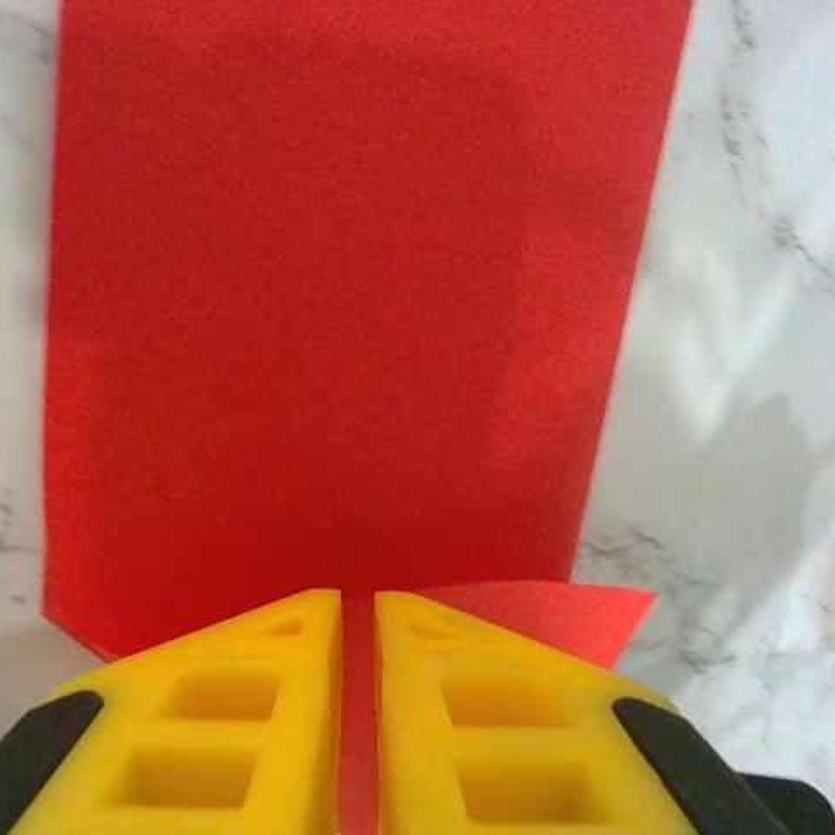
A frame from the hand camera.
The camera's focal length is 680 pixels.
Which way, and how far, should the hand shift sideways to be centered on the red paper at (588,621) in centimetres? Answer: right: 4.1
find the forward offset of the red paper at (588,621) from the fingertips along the gripper's pointing direction
Measure in centimetres. Number only. Answer: 2.0
